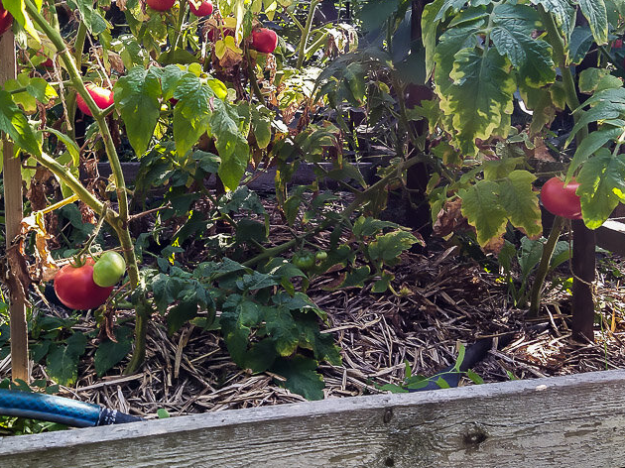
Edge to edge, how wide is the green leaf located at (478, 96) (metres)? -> 0.09
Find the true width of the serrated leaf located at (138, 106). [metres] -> 0.05
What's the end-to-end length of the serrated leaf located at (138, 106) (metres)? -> 0.10
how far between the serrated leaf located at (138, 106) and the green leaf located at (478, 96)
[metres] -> 0.39
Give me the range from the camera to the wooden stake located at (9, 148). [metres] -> 1.07
